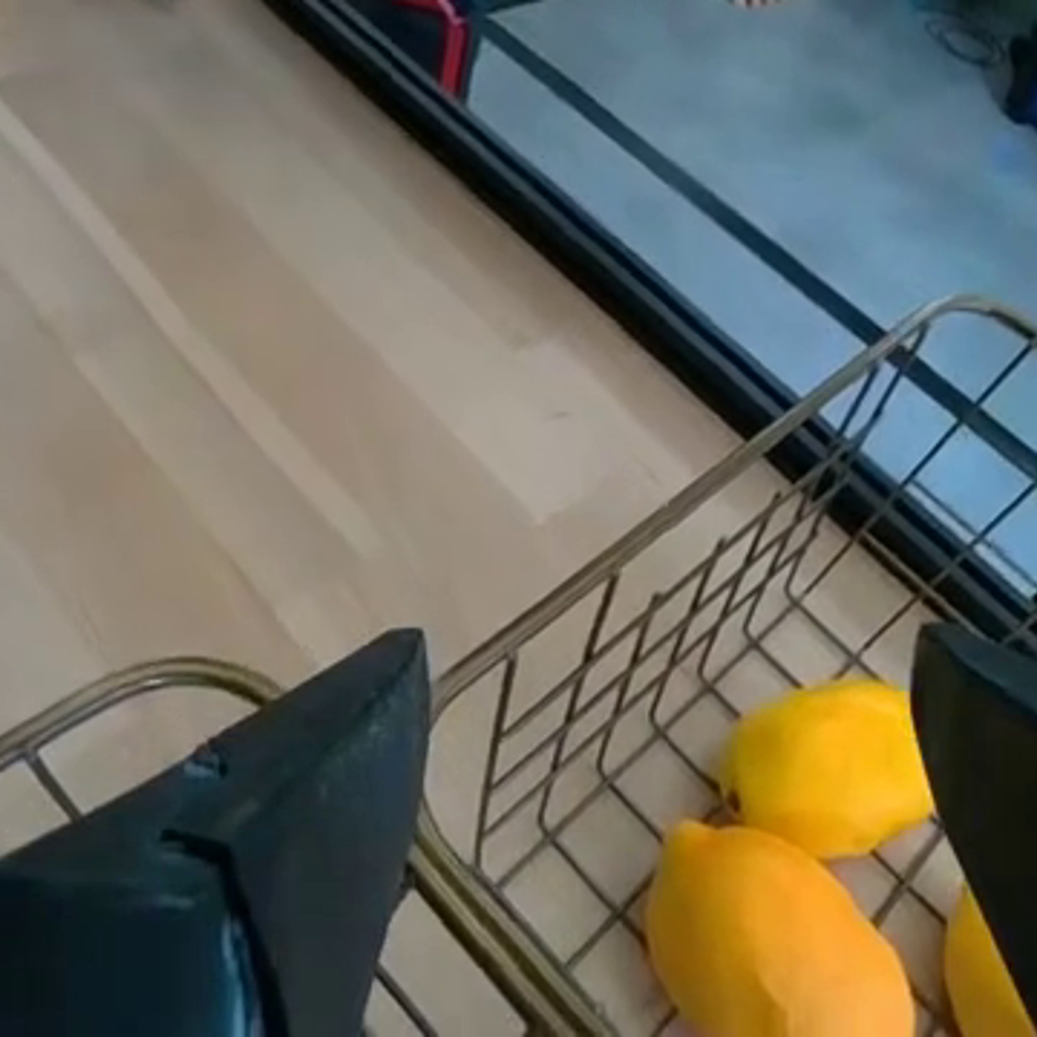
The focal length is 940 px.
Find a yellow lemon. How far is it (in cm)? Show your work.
Location: (822, 779)
Edge pixels: (801, 693), (842, 854)
Size in the image = √((842 - 801)² + (854 - 693)²) = 166 px
Actual size ≈ 4.8 cm
Distance from the camera = focal length · actual size / size in the image = 940 · 4.8 / 166 = 27.2 cm
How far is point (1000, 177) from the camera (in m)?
2.354
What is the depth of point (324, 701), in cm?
8.4
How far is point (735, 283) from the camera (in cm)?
185.3
